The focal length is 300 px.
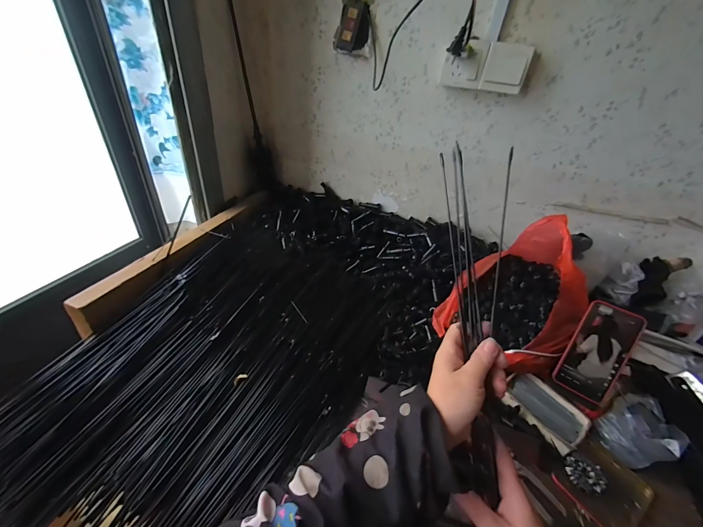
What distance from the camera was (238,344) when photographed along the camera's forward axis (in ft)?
1.752

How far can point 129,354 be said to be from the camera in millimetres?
474

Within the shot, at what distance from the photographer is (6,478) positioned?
0.345 meters

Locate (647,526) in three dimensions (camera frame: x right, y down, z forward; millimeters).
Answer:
(417, 371, 418)

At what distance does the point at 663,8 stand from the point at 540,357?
0.665 m

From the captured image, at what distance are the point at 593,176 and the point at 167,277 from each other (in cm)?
97.5

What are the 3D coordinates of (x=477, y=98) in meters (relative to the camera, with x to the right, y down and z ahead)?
(0.295, -0.385, 0.695)

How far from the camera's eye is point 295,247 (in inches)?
30.05

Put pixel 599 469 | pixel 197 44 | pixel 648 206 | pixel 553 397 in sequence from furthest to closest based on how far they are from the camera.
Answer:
pixel 648 206 → pixel 197 44 → pixel 553 397 → pixel 599 469

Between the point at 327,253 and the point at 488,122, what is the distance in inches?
19.96

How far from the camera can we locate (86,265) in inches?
32.80

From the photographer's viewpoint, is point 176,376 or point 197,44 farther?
point 197,44

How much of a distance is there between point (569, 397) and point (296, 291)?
555 millimetres

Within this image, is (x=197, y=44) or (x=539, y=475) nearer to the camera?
(x=539, y=475)

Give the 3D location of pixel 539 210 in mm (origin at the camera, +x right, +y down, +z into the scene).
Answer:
(499, -139, 788)

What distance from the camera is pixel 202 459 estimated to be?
41.2cm

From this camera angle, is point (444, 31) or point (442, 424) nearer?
point (442, 424)

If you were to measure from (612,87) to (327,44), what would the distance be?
0.637m

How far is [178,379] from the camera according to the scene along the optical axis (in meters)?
0.474

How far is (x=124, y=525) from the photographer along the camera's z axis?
34.9 centimetres

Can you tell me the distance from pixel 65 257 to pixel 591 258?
1.337 meters

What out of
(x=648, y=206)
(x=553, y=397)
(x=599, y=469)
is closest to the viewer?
(x=599, y=469)

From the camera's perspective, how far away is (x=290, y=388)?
19.70 inches
